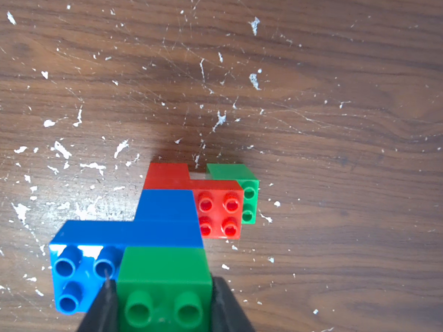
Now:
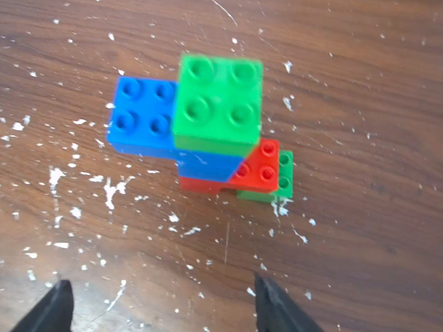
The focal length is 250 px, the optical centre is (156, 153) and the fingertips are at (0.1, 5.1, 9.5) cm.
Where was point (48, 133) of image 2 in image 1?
out of view
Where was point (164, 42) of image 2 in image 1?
[86, 14]
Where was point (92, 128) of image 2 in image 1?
[37, 154]
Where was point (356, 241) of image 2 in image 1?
[315, 211]
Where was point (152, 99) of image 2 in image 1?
[93, 277]
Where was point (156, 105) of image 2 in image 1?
[99, 283]
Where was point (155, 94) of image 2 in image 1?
[94, 272]
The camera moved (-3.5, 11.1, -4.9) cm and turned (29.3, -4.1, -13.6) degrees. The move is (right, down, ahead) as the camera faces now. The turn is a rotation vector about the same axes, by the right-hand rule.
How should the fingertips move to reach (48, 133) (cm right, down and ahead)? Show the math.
Same point in image 1: out of view, so can't triangulate
Estimated depth ≈ 25.8 cm
Right of the camera ≈ -11.2 cm
Down from the camera ≈ -1.9 cm
Offset = (right, down, depth) − fingertips = (-11.2, -1.9, 25.8) − (0.1, 5.1, 9.5) = (-11.3, -7.0, 16.3) cm
Between the fingers? no
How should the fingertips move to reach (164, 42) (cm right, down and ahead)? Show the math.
Same point in image 1: (86, 14)
Lens distortion: small
Corrected for the turn = (86, 14) rotated by (-29.3, 4.1, 13.6) degrees = (129, 145)
Shift in y = 145 − 42 = 103 px
Pixels from centre = 145 − 153 = -8 px
Depth = (focal length × move down − pixels from centre × move ahead) ÷ shift = (250 × 11.1 − (-8) × (-4.9)) ÷ 103 = (2775 − 39.2) ÷ 103 = 2735.8 ÷ 103 = 26.6 cm
Right of the camera ≈ 0.8 cm
Down from the camera ≈ -11.1 cm
Offset = (right, down, depth) − fingertips = (0.8, -11.1, 26.6) − (0.1, 5.1, 9.5) = (0.7, -16.2, 17.1) cm
Between the fingers? no
